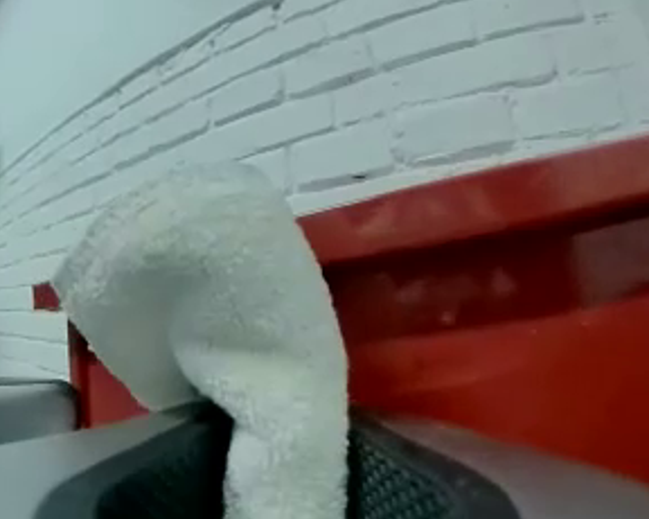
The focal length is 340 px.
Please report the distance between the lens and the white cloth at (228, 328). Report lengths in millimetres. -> about 87 millimetres
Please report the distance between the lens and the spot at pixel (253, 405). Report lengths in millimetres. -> about 83 millimetres
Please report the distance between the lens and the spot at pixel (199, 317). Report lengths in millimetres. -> about 88 millimetres
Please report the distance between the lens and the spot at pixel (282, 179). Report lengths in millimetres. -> about 427 millimetres
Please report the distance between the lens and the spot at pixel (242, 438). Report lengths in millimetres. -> about 84 millimetres
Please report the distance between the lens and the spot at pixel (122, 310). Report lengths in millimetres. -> about 89 millimetres
